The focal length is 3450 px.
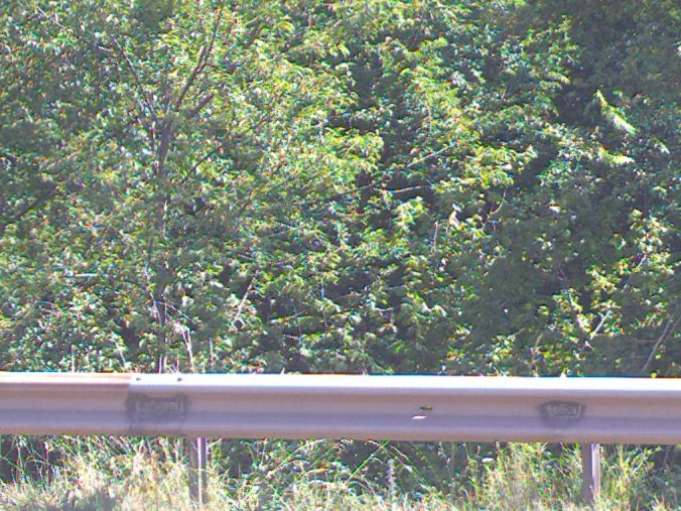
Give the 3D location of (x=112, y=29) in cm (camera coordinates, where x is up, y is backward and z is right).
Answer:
(162, -2506, -164)

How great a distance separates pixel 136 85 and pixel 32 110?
3.81 ft

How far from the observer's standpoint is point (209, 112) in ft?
82.1

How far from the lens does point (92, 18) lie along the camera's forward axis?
24731 mm

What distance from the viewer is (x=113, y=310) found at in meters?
28.0

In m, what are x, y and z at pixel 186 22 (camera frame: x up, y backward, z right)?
(1.65, -24.69, -1.09)

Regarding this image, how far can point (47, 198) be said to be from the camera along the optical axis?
2594 centimetres

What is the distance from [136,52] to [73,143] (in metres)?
0.79

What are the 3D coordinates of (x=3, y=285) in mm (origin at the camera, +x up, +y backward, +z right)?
(-209, -24033, -2326)

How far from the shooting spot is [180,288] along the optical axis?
78.0 ft

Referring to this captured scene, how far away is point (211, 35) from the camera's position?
2521 centimetres

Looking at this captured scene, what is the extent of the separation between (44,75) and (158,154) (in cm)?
125

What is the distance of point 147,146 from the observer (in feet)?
88.5

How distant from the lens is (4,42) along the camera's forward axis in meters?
24.9

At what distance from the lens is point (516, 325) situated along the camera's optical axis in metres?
24.9
